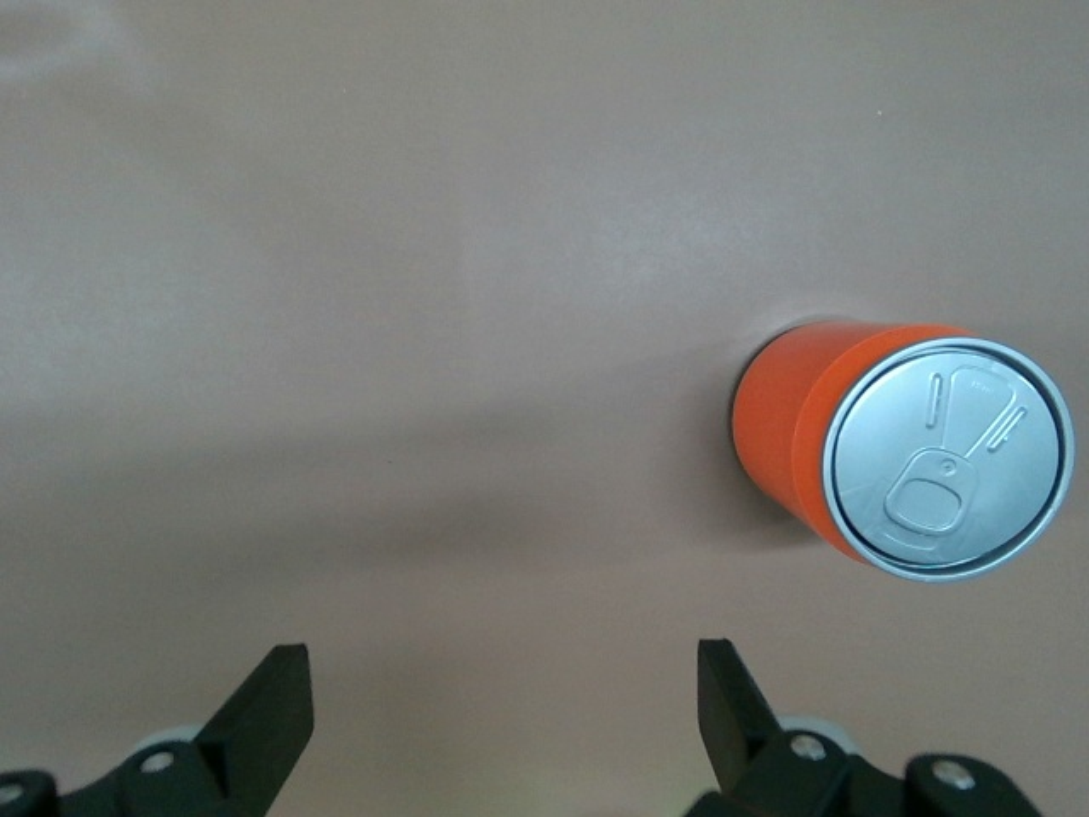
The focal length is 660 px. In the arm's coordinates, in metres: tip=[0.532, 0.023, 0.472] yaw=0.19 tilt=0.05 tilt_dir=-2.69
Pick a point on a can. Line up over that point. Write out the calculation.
Can: pixel (916, 441)
Where the gripper would land: (555, 409)
Gap right in the picture ≈ 0.244 m
Gap up in the picture ≈ 0.003 m
Picture right, in the arm's axes = (cos(yaw), sin(yaw)) = (cos(0.19), sin(0.19)) = (0.982, 0.189)
Picture up, in the arm's axes = (-sin(yaw), cos(yaw)) = (-0.189, 0.982)
Move = gap right × picture right + gap up × picture up = 0.244 × (0.982, 0.189) + 0.003 × (-0.189, 0.982) = (0.239, 0.049) m
Target = tip + move = (0.532, 0.023) + (0.239, 0.049) = (0.771, 0.072) m
Length of the move = √(0.239² + 0.049²) = 0.244 m
Lined up before moving (within 0.02 m)? 0.244 ≥ 0.02, so no
